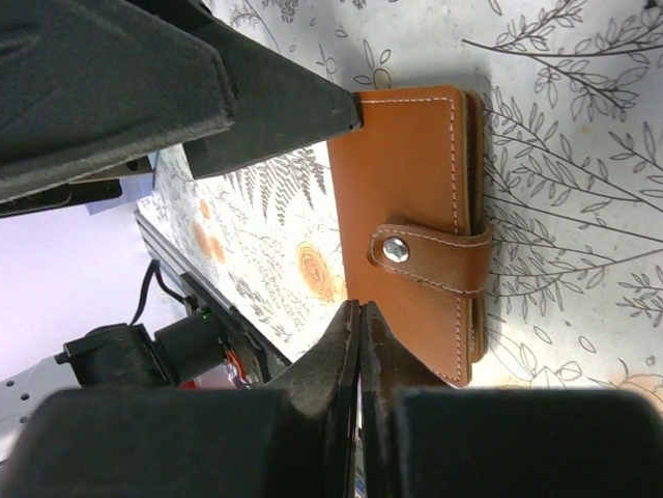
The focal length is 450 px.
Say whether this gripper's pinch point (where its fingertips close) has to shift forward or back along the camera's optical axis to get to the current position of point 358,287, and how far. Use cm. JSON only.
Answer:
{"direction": "forward", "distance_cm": 4.9}

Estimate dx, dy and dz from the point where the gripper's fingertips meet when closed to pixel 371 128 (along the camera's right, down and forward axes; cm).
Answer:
(0.4, -6.3, 1.1)

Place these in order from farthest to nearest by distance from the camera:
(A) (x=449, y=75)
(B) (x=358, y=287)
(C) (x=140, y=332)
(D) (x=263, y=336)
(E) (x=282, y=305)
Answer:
1. (C) (x=140, y=332)
2. (D) (x=263, y=336)
3. (E) (x=282, y=305)
4. (B) (x=358, y=287)
5. (A) (x=449, y=75)

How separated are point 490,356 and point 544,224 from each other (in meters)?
0.065

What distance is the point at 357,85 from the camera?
0.590 feet

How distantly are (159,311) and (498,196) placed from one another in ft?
2.414

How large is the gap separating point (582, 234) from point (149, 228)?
0.624 meters

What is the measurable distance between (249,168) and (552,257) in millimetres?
209

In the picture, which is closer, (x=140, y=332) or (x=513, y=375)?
(x=513, y=375)

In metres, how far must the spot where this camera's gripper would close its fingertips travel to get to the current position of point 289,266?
0.159

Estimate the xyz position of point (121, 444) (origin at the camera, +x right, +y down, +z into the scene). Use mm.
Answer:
(-15, 14, 32)

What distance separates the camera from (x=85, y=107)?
0.270 ft

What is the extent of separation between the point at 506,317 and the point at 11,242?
0.677 m

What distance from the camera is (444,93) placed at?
0.423ft

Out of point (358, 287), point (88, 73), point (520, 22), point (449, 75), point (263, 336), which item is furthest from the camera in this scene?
point (263, 336)

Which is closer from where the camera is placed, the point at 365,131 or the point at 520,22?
the point at 520,22

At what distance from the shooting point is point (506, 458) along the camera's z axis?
2.9cm

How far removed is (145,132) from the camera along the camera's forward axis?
81mm

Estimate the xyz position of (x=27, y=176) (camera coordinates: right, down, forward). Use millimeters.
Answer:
(-55, -13, 84)

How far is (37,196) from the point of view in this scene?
13.5cm

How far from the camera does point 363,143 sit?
167 mm

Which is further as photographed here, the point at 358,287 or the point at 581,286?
the point at 358,287

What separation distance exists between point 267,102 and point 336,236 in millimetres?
87

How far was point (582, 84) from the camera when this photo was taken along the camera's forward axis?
0.110 m

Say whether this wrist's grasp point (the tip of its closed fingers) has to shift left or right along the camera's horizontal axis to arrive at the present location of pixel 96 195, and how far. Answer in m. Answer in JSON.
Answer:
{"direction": "left", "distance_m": 0.094}

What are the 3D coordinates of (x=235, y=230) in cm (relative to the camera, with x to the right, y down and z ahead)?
(-7.5, -1.4, 36.4)

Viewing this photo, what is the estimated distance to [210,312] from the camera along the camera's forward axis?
486 millimetres
